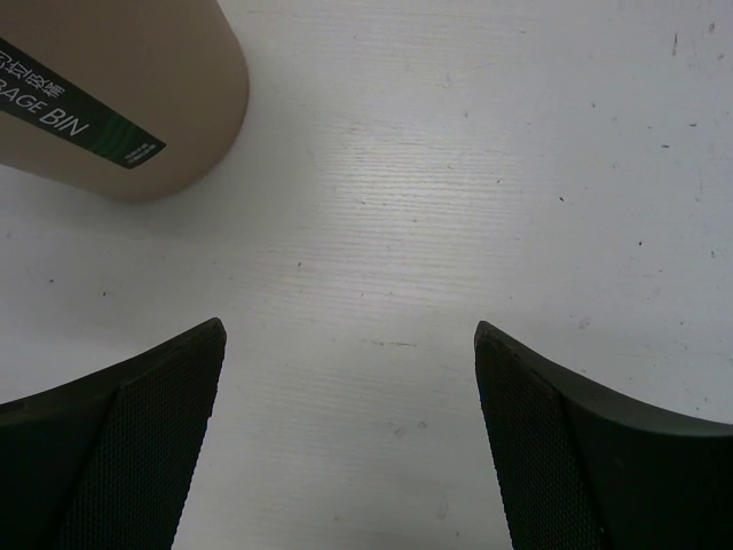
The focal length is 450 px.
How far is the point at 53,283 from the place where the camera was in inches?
12.71

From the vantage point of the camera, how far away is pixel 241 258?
308 millimetres

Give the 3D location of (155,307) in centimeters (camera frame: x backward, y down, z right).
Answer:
(-31.2, 1.8, -14.8)

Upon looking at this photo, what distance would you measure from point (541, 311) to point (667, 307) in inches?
2.98

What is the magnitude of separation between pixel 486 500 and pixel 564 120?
0.247 m

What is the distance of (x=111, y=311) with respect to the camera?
12.43 inches

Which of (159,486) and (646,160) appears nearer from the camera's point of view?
(159,486)

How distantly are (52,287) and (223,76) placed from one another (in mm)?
198

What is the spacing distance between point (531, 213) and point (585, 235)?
0.118 feet

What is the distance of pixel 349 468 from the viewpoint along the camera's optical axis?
287 millimetres

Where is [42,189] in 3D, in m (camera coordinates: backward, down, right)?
(-0.331, -0.069, -0.242)

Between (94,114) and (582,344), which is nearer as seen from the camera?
(94,114)

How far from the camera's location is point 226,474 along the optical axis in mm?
295

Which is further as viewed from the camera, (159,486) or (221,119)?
(221,119)

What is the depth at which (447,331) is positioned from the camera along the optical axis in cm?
28.8

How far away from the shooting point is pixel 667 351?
271mm

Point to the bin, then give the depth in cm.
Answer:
(126, 92), 20.6 cm

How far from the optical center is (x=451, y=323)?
0.944 feet
